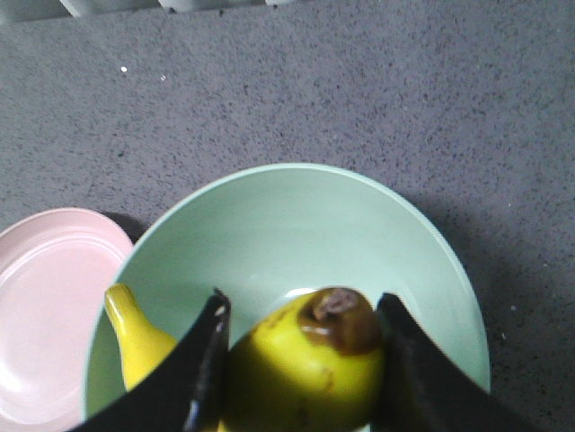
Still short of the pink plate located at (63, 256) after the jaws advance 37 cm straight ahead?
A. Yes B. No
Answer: B
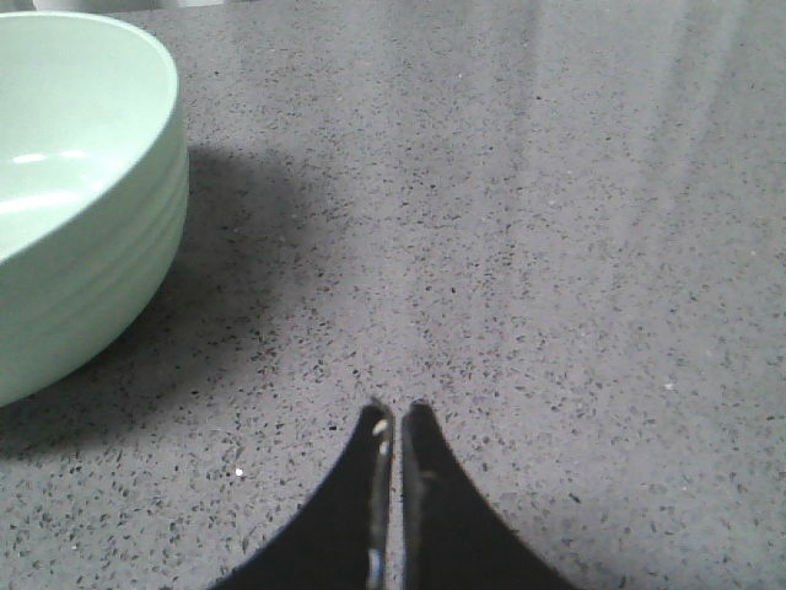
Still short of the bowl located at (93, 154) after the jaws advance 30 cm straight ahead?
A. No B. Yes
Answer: A
